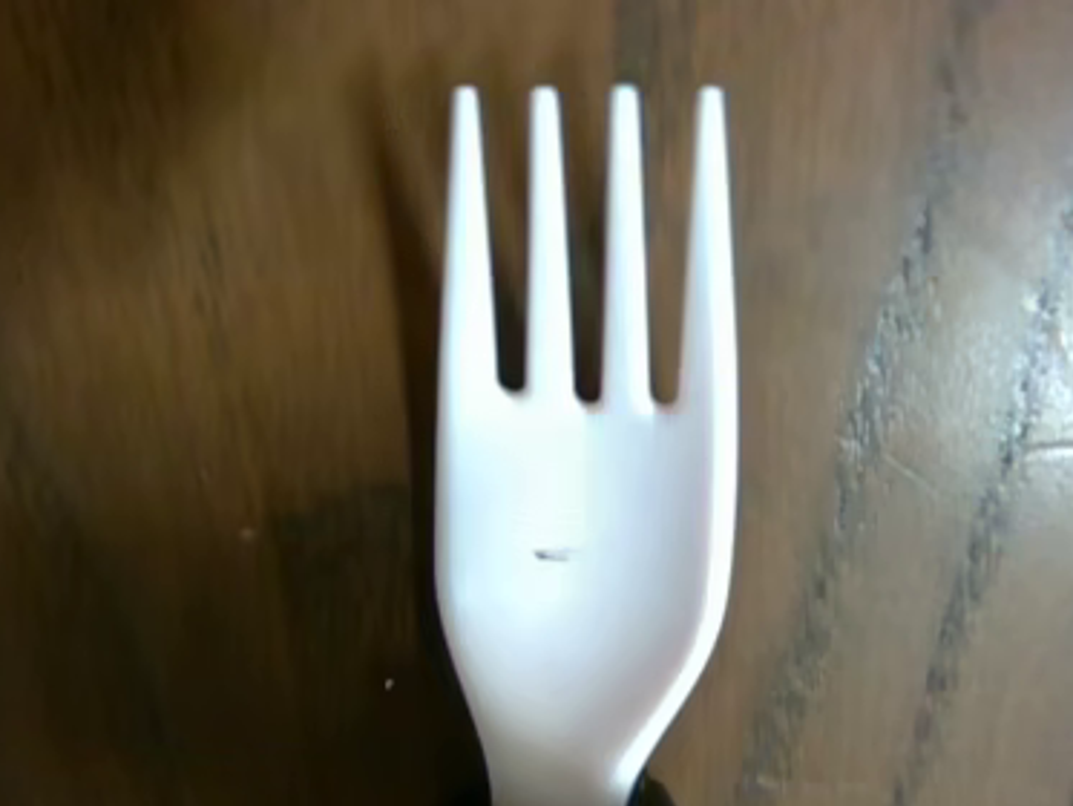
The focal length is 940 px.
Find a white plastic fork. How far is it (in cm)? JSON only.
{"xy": [588, 487], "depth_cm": 7.8}
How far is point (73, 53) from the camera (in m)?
0.069
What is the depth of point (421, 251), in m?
0.074
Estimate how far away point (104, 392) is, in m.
0.079
